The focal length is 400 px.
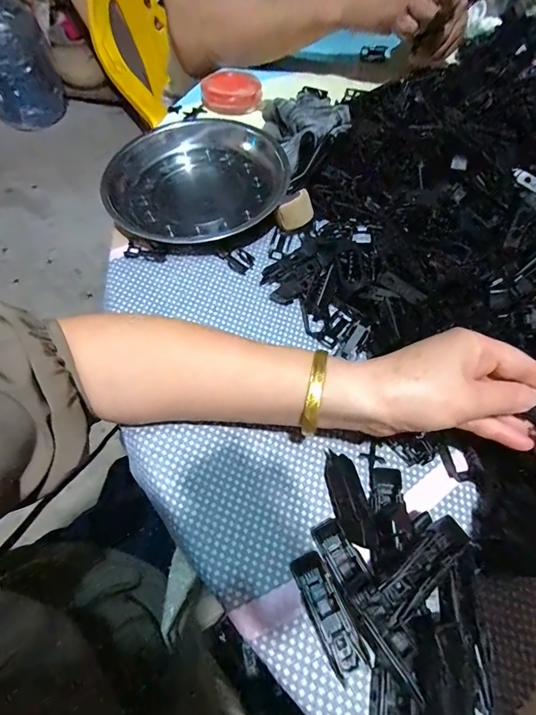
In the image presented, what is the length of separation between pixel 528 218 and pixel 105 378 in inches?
14.34

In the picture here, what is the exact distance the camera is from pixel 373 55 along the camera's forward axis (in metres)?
0.652

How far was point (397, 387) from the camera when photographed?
8.57 inches

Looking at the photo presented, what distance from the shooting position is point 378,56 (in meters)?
0.654

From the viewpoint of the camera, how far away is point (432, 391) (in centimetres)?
21.6

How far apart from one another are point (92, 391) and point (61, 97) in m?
2.501

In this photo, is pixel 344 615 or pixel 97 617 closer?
pixel 344 615

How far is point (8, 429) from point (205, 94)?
50.4 centimetres

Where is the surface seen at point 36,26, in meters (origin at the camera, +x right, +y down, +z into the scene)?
(-1.009, -1.438, 1.748)

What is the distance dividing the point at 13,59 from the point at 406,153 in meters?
2.159

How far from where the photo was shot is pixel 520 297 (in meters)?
0.315

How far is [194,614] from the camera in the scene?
683 mm

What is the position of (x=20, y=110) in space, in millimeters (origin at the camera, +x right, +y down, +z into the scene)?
(-1252, -1249, 2036)

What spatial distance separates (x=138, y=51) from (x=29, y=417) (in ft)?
4.346

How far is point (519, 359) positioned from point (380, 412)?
89 mm

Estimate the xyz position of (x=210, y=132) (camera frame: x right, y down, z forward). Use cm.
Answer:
(-6.4, -24.8, 44.2)

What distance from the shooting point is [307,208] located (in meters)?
0.398

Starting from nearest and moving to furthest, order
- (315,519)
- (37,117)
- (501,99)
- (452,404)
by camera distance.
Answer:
(452,404), (315,519), (501,99), (37,117)

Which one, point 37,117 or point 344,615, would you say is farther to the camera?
point 37,117

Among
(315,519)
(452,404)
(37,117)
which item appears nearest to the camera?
(452,404)

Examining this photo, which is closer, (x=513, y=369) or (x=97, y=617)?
(x=513, y=369)

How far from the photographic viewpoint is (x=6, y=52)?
1.707m

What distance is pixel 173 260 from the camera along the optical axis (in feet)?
1.273
